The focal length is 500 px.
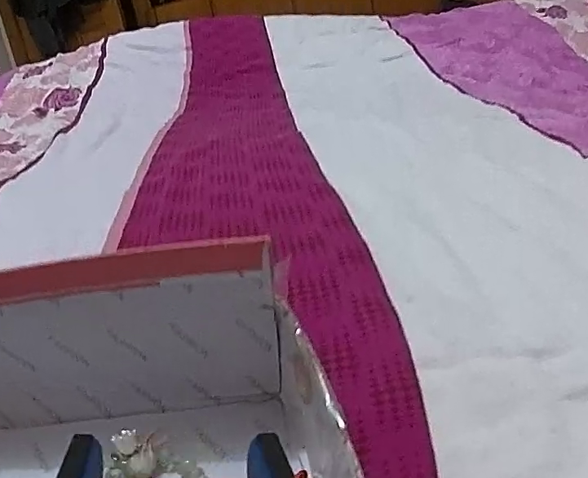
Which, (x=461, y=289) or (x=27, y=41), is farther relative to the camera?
(x=27, y=41)

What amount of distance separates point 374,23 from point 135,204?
0.861 m

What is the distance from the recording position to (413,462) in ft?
0.565

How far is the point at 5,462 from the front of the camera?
178mm

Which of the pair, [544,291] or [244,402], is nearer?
[244,402]

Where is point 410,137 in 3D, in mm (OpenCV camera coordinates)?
(126, -109, 517)

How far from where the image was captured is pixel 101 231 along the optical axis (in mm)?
384

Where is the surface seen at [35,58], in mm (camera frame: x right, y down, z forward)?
(-1551, -1221, 2745)

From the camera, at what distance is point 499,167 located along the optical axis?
0.420 m

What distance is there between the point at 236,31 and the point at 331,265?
0.907 m

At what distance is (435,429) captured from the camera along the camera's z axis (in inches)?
7.24

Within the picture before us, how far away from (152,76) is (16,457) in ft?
2.929

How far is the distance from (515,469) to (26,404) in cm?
21.1

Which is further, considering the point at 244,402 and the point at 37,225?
the point at 37,225

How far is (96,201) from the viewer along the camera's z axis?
0.450 metres

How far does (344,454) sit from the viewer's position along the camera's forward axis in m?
0.131

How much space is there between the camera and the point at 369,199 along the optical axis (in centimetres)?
38.4

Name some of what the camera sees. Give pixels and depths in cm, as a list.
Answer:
- bed (538, 285): 25.8 cm
